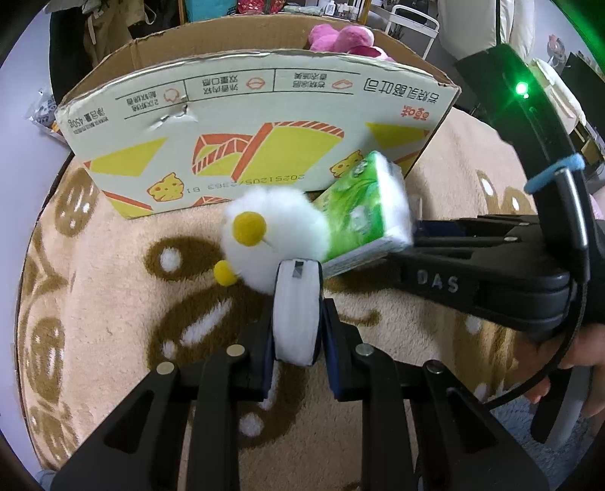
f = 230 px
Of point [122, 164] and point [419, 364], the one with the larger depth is point [419, 364].
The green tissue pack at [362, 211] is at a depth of 112 millimeters.
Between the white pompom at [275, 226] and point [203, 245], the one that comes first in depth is the white pompom at [275, 226].
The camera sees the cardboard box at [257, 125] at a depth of 111 millimeters.
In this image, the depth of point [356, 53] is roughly 119 millimeters.
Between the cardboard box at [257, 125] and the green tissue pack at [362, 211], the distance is 71 millimeters.
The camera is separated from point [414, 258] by 87 millimeters.
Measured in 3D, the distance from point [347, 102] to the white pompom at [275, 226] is 78 millimeters.
